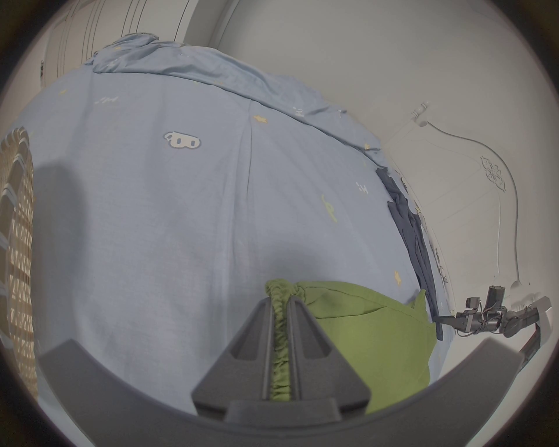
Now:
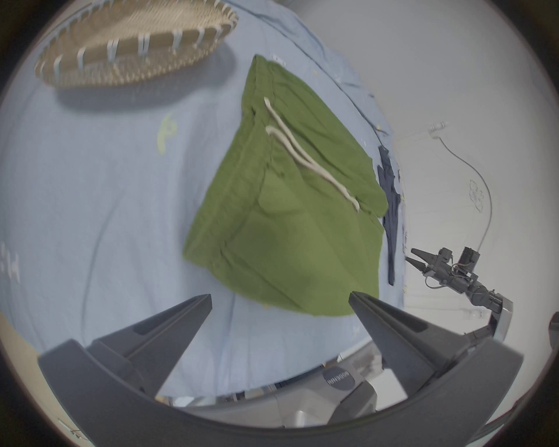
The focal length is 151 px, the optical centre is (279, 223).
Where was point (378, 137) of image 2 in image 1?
[371, 158]
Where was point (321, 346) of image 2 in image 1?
out of view
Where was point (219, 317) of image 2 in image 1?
out of view
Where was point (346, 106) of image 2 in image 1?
[322, 146]
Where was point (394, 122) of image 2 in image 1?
[373, 125]
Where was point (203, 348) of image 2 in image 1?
out of view
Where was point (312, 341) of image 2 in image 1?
out of view
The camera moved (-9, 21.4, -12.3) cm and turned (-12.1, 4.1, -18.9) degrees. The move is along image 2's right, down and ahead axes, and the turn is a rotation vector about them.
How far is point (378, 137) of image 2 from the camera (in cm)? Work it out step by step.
Match in image 1: (371, 158)
Lens distortion: too large to triangulate
Depth by eye ≈ 69.8 cm
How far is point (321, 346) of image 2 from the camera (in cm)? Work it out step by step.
Match in image 1: out of view, so can't triangulate
Depth by eye ≈ 22.3 cm
